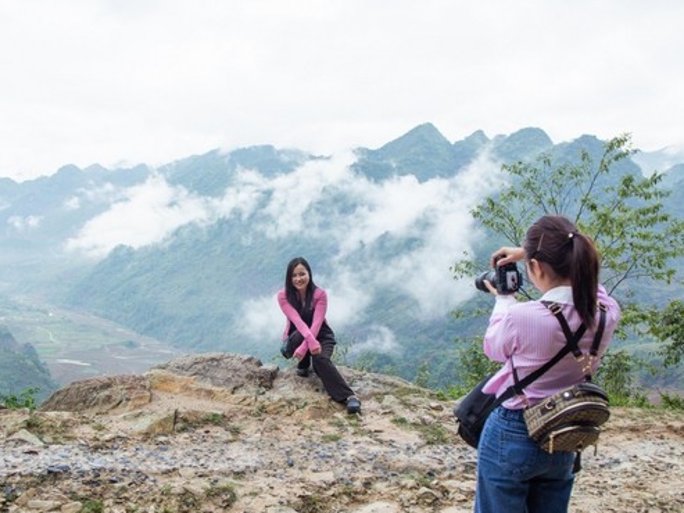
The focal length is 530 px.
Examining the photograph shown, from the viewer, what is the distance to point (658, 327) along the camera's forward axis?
15611 mm

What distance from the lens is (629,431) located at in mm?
7835

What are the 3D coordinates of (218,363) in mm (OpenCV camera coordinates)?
(-2198, 1918, 9217)

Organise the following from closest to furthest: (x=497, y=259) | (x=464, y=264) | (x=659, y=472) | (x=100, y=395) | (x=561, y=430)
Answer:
1. (x=561, y=430)
2. (x=497, y=259)
3. (x=659, y=472)
4. (x=100, y=395)
5. (x=464, y=264)

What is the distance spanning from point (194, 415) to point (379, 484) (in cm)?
298

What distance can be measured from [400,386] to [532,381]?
6.69 m

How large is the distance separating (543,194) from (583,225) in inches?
85.4

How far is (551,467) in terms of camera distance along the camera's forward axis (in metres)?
2.82

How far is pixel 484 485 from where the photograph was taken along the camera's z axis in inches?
114

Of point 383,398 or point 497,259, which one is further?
point 383,398

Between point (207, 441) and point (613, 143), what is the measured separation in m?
16.8

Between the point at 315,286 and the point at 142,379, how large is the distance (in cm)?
321

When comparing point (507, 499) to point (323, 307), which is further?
point (323, 307)

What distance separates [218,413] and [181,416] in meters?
0.59

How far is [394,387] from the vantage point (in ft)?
30.2

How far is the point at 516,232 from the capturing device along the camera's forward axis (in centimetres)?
1922

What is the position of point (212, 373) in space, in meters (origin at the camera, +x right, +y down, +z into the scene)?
(-2.24, 2.04, 8.98)

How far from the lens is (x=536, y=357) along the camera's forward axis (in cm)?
281

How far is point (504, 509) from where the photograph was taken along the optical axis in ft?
9.24

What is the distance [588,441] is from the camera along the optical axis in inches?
106

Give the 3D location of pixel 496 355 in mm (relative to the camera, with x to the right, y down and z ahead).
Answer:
(829, 546, 2959)

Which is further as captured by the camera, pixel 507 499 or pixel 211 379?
pixel 211 379

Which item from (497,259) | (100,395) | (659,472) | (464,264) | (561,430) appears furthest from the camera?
(464,264)
